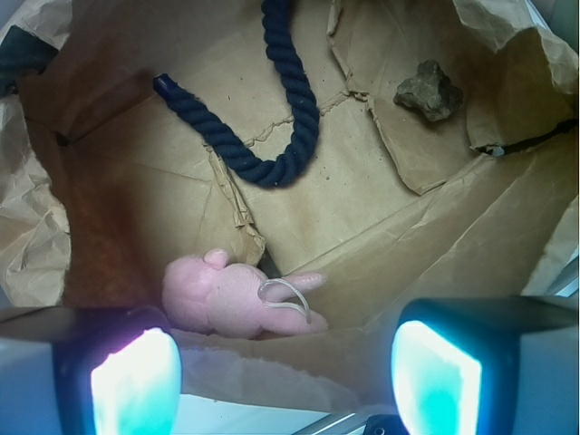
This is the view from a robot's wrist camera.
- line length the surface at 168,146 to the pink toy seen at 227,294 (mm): 115
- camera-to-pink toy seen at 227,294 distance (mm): 146
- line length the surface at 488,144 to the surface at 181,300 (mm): 201
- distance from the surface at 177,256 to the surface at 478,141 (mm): 210
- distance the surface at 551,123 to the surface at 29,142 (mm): 218
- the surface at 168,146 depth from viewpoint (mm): 202
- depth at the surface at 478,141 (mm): 181
